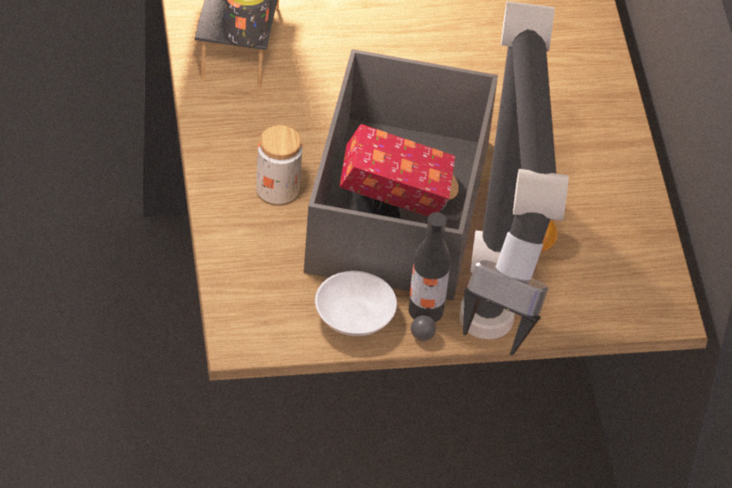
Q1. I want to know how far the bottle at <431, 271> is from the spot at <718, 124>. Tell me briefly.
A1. Around 0.54 metres.

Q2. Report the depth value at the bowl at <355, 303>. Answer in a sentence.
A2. It's roughly 4.85 metres from the lens.

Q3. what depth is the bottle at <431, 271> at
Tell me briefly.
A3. Depth: 4.74 metres.

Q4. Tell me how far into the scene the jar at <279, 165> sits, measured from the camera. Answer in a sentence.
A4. It's 4.92 metres away.

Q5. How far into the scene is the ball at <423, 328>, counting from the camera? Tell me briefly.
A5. About 4.79 metres.

